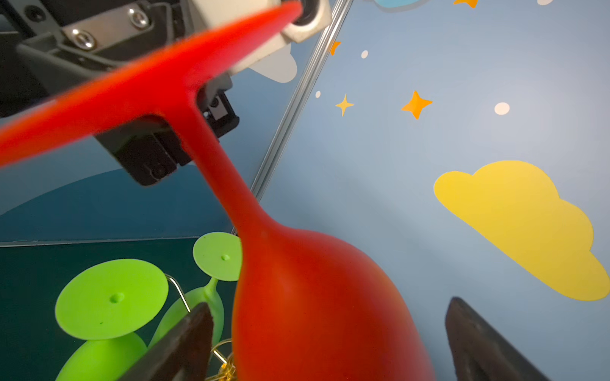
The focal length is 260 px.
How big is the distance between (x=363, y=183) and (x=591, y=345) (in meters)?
0.417

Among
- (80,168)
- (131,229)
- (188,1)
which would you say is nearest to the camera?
(188,1)

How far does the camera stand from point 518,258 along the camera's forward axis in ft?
1.252

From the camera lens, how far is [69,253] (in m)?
0.624

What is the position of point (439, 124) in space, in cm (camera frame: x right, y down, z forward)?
(26.7, -12.3, 47.7)

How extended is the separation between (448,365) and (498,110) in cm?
42.1

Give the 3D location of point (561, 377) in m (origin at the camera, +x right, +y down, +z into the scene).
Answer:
(0.351, 0.239, 0.344)

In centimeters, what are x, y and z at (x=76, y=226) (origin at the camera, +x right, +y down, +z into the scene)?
(-55.9, 7.9, 68.7)

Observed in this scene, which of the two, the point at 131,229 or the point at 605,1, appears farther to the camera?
the point at 131,229

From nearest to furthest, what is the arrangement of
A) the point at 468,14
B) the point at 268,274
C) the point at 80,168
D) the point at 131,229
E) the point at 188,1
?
the point at 268,274, the point at 188,1, the point at 468,14, the point at 80,168, the point at 131,229

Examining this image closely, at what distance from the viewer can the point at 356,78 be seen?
2.097ft

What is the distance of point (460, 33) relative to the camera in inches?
17.93

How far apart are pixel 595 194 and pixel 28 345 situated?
0.884 m

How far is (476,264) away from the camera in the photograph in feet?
1.386

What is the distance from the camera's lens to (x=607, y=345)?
31.3 cm

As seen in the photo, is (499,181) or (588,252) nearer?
(588,252)

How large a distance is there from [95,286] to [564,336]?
1.832 feet

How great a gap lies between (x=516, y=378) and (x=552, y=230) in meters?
0.426

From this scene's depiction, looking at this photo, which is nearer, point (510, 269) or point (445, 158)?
point (510, 269)

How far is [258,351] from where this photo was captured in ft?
0.287

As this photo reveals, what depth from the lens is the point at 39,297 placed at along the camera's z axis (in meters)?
0.535

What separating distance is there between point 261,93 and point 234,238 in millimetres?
499

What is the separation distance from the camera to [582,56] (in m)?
0.330
